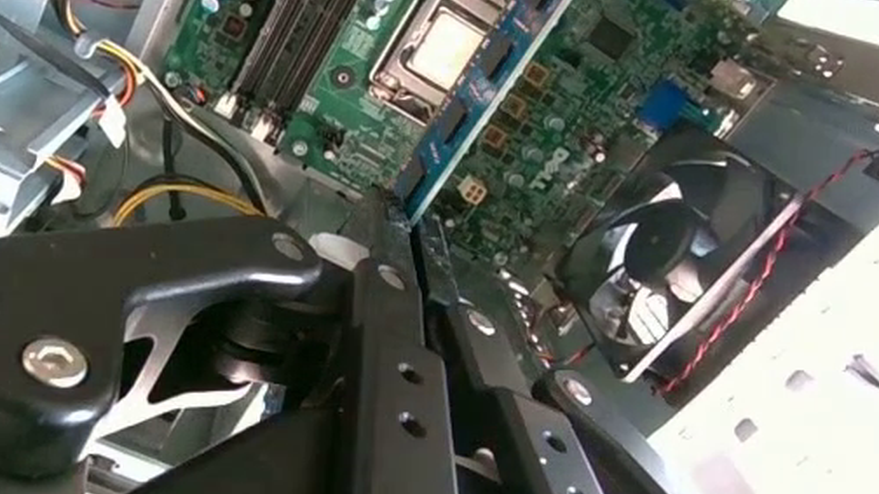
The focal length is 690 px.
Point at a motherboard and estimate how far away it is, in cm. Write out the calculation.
Location: (597, 6)
Edge pixels: (166, 71), (750, 71)
Size in the image = 750 − 166 = 584 px
Physical size ≈ 27.9 cm
Depth = focal length × physical size / size in the image = 690 × 27.9 / 584 = 33.0 cm
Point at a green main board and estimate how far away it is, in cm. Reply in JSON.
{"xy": [562, 142], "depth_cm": 36.5}
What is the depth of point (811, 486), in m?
0.511
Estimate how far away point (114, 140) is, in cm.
27.8
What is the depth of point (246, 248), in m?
0.110
